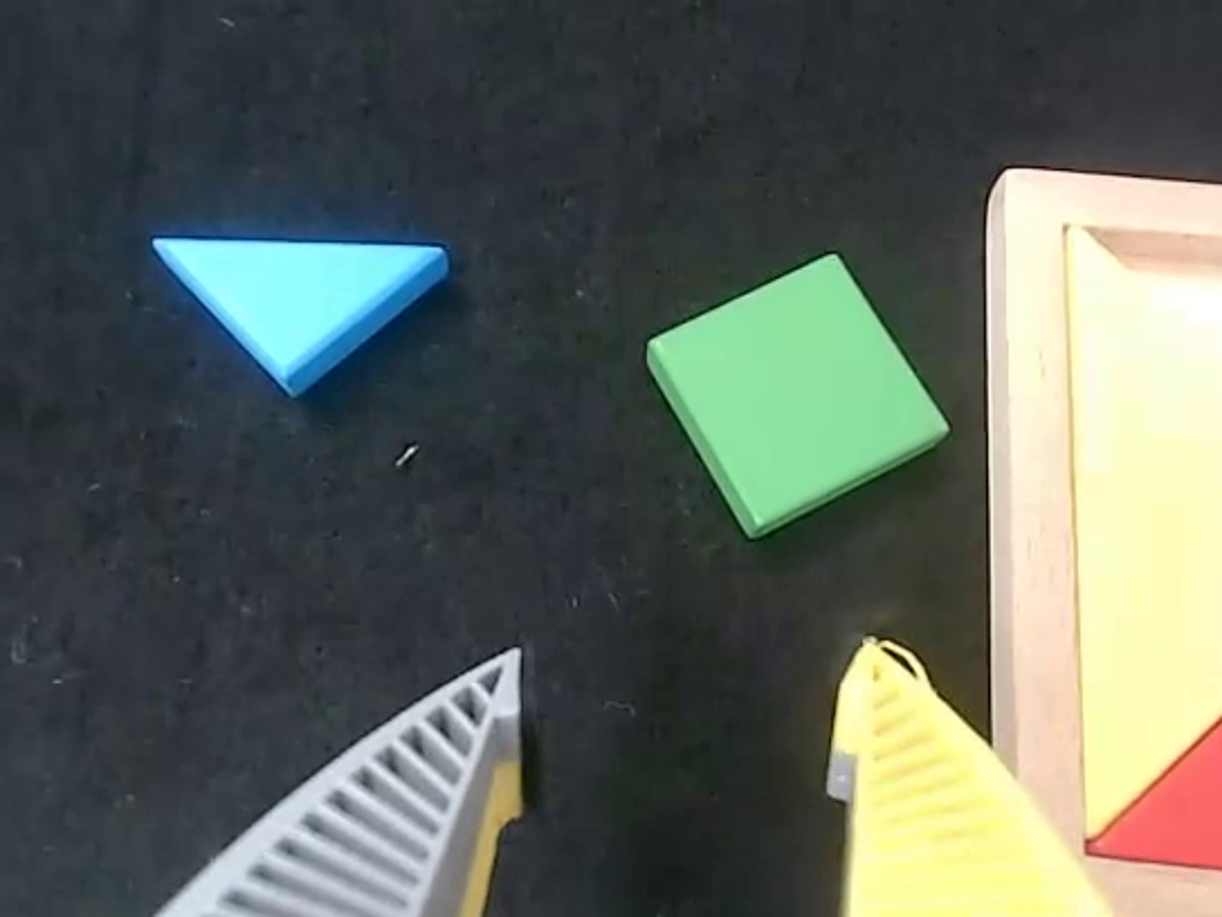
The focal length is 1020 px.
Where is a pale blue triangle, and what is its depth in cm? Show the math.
Location: (304, 297)
Edges: (297, 394), (301, 241)
Apparent size = √((301 - 297)² + (394 - 241)²) = 153 px
Physical size ≈ 2.5 cm
Distance from the camera = focal length · physical size / apparent size = 1020 · 2.5 / 153 = 16.7 cm
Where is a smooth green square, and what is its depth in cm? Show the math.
Location: (798, 389)
Edges: (694, 448), (889, 337)
Apparent size = √((889 - 694)² + (448 - 337)²) = 224 px
Physical size ≈ 3.5 cm
Distance from the camera = focal length · physical size / apparent size = 1020 · 3.5 / 224 = 15.9 cm
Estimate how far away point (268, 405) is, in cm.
16.7
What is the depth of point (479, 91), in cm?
18.2
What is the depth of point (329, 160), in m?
0.178
